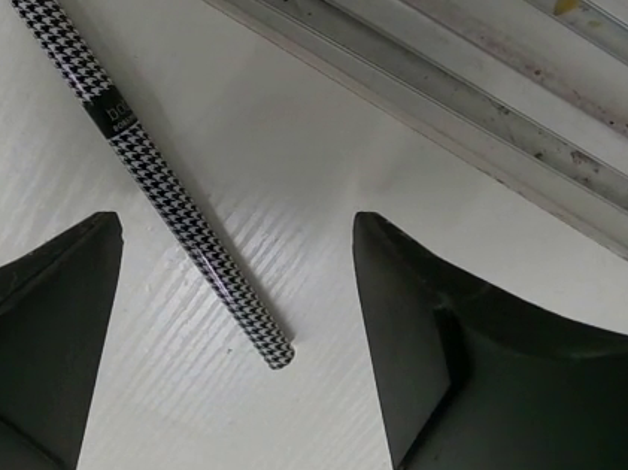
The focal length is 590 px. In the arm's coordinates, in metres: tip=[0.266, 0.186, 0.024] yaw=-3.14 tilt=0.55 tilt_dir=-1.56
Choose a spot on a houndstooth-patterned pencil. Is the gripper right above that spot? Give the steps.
Houndstooth-patterned pencil: pixel (33, 2)
Going straight down, the gripper lands at: (234, 202)
Offset right in the picture ≈ -0.047 m
Offset up in the picture ≈ 0.055 m
Picture right, in the arm's axes = (cos(yaw), sin(yaw)) = (cos(-3.14), sin(-3.14)) = (-1.000, -0.002)
Picture up, in the arm's axes = (-sin(yaw), cos(yaw)) = (0.002, -1.000)
Move = offset right · picture right + offset up · picture up = -0.047 · (-1.000, -0.002) + 0.055 · (0.002, -1.000) = (0.047, -0.055) m
Target = tip + move = (0.266, 0.186) + (0.047, -0.055) = (0.313, 0.131) m
Distance to move = √(0.047² + (-0.055)²) = 0.072 m
Lined up (within 0.02 m)? 0.072 ≥ 0.02, so no
